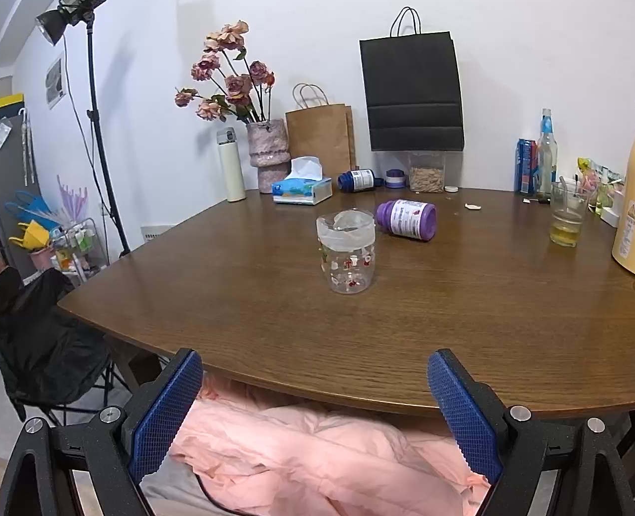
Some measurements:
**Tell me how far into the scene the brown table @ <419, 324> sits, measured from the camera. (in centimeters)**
approx. 31 centimeters

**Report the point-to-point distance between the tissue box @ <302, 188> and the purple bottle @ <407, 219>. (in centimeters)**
approx. 36 centimeters

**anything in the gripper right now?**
No, the jaws are open and empty.

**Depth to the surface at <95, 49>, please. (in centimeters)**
approx. 106 centimeters

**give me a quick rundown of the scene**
A brown table stands against a white wall, with a clear printed cup, bottles, a tissue box and a vase of flowers on it. Paper bags are at the back, one up on the wall and one behind the vase. Pink fabric is bunched up below the table edge, and there's a black chair and a lamp stand off to the left.

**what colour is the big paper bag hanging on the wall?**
Black

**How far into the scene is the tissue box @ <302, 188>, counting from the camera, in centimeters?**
approx. 77 centimeters

